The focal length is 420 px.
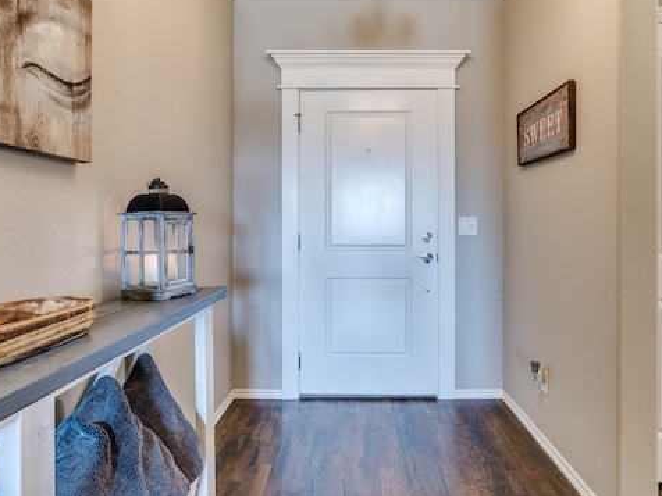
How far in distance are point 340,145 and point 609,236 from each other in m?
1.63

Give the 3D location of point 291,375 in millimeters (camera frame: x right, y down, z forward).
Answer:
(-242, 813, 2710)

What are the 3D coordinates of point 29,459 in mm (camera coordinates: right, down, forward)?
(-449, 316, 671)

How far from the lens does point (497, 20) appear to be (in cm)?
255

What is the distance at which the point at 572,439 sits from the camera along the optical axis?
1.74m

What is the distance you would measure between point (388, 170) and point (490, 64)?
3.10 ft

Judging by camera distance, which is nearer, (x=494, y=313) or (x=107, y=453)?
(x=107, y=453)

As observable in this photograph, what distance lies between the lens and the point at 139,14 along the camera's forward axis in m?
1.54

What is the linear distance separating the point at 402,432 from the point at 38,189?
196cm

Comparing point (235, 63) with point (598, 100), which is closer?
point (598, 100)

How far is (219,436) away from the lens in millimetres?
2274

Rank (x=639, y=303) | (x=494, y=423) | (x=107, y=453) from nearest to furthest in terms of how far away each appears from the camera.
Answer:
(x=107, y=453)
(x=639, y=303)
(x=494, y=423)

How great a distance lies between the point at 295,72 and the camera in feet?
8.53

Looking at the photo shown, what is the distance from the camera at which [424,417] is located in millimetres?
2402

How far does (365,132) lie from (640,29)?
60.0 inches

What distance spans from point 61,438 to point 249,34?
2.47m

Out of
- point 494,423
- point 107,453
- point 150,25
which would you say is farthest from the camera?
point 494,423

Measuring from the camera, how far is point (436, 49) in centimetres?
257

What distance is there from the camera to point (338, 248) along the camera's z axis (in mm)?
2655

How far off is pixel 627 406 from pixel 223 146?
232 cm

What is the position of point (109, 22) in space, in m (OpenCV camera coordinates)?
(-0.70, -0.72, 1.36)

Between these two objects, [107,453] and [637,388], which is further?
[637,388]

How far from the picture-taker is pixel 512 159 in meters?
2.44
